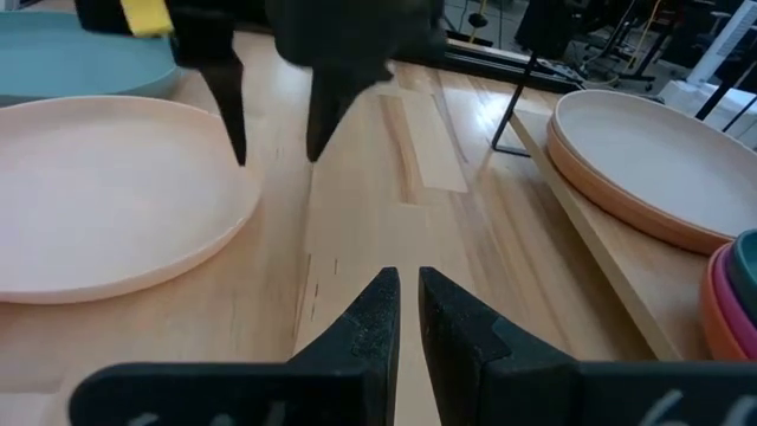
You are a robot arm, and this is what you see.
In the plane at right angles to the fingers, the tool must move to align with the light blue plate located at <62, 60> by 290mm left and 65mm up.
Distance from the fingertips to the orange plate located at <623, 206>: 207mm.
Measured along the approach axis, the fingertips are short of the light blue plate located at <62, 60> by 267mm.
